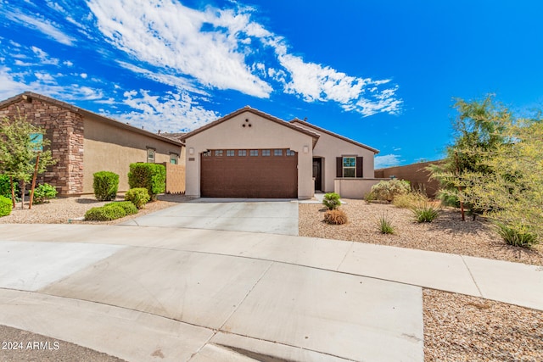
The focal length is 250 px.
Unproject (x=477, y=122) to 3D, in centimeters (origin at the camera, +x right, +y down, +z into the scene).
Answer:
(720, -205, 880)

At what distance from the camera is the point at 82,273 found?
13.8 ft

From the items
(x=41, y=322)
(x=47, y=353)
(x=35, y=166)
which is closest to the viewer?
(x=47, y=353)

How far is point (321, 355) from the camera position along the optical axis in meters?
2.36

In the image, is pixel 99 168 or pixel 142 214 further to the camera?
pixel 99 168

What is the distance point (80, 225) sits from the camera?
7.83 m

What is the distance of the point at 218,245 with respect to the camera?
18.6 ft

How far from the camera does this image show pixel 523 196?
3.16 meters

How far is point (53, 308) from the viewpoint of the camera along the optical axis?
10.5ft

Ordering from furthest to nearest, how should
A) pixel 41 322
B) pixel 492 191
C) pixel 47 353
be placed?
pixel 492 191 > pixel 41 322 > pixel 47 353

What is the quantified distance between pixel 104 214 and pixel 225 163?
6.57 meters

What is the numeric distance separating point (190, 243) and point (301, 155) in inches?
346

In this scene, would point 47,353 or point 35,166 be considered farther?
point 35,166

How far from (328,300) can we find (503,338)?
1784mm

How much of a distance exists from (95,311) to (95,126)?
1400 centimetres

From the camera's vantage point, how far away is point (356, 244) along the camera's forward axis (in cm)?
580

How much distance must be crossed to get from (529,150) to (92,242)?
788 cm

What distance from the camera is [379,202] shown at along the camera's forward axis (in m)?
13.2

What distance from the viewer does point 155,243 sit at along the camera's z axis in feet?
19.0

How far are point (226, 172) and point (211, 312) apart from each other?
437 inches

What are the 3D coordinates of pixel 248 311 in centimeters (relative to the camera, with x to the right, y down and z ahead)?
(-29, 161, 309)

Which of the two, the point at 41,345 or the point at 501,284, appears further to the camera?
the point at 501,284

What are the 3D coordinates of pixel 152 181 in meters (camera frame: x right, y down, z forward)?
(-5.58, 0.04, 11.78)
